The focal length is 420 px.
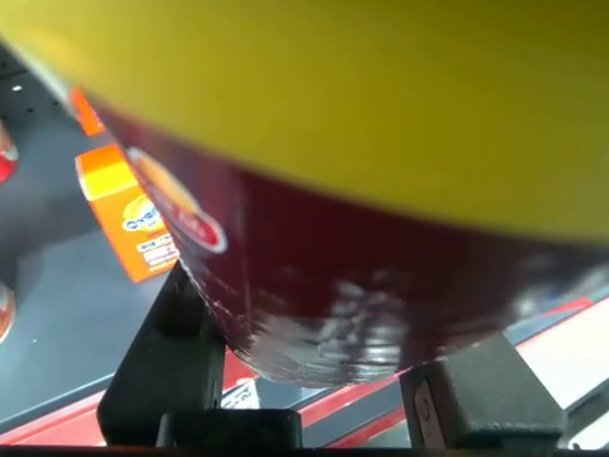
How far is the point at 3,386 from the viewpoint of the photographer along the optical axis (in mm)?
249

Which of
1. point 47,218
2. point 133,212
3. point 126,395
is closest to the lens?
point 126,395

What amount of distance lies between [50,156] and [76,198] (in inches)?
2.49

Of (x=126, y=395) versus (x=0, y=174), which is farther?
(x=0, y=174)

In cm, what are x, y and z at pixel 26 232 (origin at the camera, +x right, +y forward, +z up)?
(-22.5, 31.4, -0.4)

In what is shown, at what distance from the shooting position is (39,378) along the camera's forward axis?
0.25 metres

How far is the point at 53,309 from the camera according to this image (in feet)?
0.92

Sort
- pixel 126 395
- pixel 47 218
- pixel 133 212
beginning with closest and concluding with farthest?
1. pixel 126 395
2. pixel 133 212
3. pixel 47 218

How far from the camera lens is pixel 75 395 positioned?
25.2cm

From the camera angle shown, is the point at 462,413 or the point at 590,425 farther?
the point at 590,425

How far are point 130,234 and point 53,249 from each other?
111 mm

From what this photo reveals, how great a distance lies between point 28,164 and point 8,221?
2.56 inches

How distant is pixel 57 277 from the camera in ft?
0.97

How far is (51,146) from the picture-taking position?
37.1cm

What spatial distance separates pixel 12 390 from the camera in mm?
249

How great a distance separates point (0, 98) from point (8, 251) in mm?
163

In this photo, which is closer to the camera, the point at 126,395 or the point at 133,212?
the point at 126,395

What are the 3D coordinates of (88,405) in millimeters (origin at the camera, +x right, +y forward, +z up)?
(-138, 250, -113)

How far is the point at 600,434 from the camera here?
375 mm

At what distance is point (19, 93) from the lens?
368 millimetres

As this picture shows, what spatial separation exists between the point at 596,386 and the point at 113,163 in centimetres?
47.8

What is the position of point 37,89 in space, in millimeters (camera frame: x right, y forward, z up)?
(-255, 373, 133)

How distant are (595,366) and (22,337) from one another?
1.704 ft
